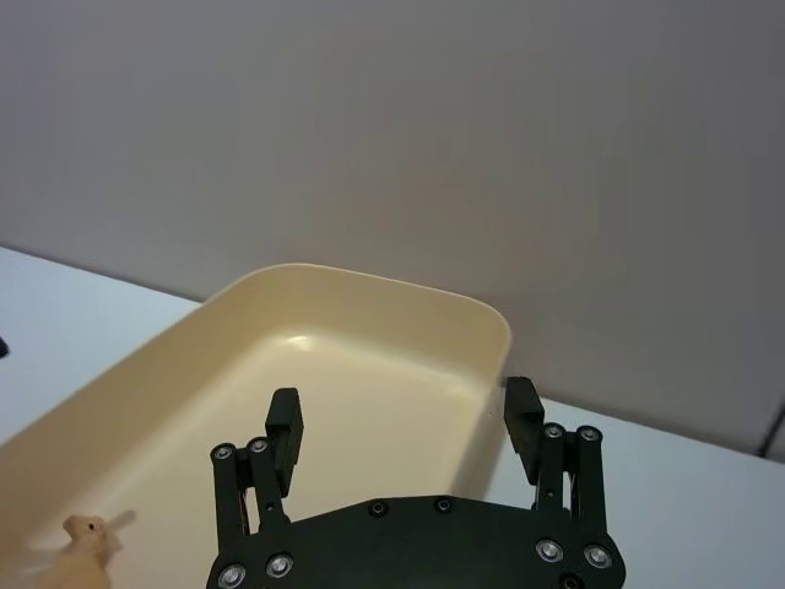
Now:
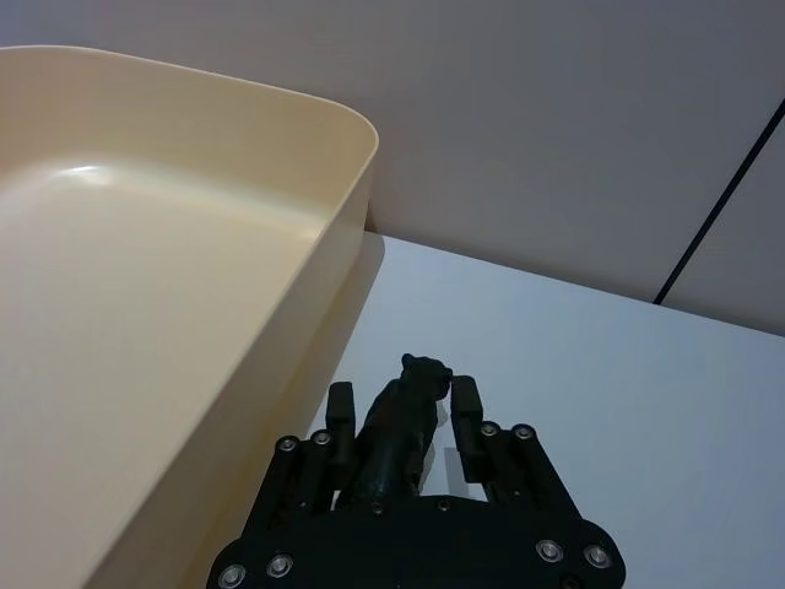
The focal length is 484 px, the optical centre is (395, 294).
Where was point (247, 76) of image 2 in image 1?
[415, 279]
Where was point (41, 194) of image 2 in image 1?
[272, 357]
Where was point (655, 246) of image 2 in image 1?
[751, 408]
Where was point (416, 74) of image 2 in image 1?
[538, 281]
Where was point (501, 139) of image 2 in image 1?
[606, 325]
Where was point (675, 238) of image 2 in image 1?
[768, 403]
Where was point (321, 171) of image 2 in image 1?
[467, 344]
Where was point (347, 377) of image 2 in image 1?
hidden
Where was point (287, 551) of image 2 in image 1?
on the gripper
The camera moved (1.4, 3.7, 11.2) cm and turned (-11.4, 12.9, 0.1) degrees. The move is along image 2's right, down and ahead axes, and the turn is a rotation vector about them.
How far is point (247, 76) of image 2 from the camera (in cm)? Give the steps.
Same point in image 1: (415, 279)
Lens distortion: small
Corrected for the turn = (415, 279) rotated by (11.4, -12.9, -0.1) degrees = (304, 179)
Parallax in y = 179 - 76 = 103 px
Pixels from centre = 179 - 294 = -115 px
Depth = (focal length * move down - pixels from centre * move ahead) / parallax = (484 * 3.7 - (-115) * 11.2) / 103 = (1790.8 - (-1288)) / 103 = 3078.8 / 103 = 29.9 cm
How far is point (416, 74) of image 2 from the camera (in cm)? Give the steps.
Same point in image 1: (538, 281)
Lens distortion: small
Corrected for the turn = (538, 281) rotated by (11.4, -12.9, -0.1) degrees = (427, 185)
Parallax in y = 185 - 74 = 111 px
Pixels from centre = 185 - 294 = -109 px
Depth = (focal length * move down - pixels from centre * move ahead) / parallax = (484 * 3.7 - (-109) * 11.2) / 111 = (1790.8 - (-1220.8)) / 111 = 3011.6 / 111 = 27.1 cm
